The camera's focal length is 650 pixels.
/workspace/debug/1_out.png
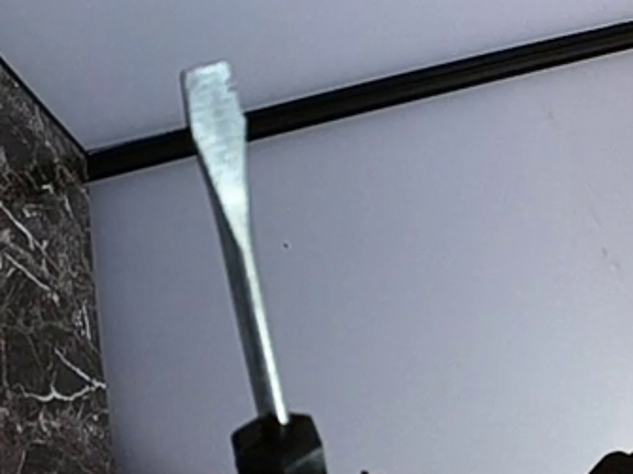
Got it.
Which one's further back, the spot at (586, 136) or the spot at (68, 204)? It would be the spot at (586, 136).
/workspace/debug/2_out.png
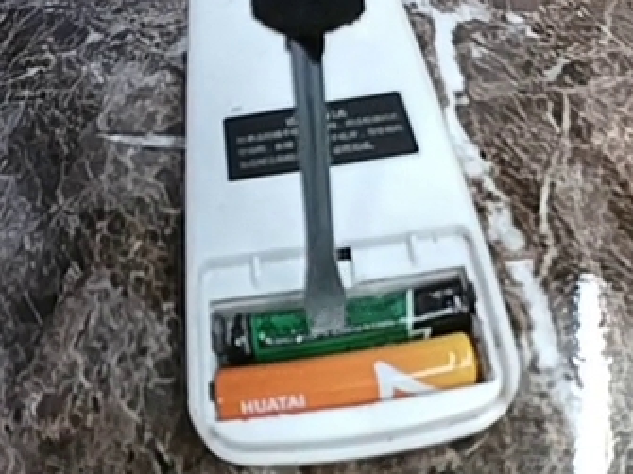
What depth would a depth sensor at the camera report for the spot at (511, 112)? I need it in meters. It's roughly 0.15 meters from the lens.
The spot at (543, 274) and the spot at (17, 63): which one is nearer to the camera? That would be the spot at (543, 274).
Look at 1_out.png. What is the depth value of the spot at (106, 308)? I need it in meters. The spot at (106, 308) sits about 0.81 meters away.
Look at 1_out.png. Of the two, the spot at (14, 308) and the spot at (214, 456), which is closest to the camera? The spot at (14, 308).
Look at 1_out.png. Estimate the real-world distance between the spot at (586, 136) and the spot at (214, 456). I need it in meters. They're about 0.63 meters apart.
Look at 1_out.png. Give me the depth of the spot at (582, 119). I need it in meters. I'd say 0.83 meters.
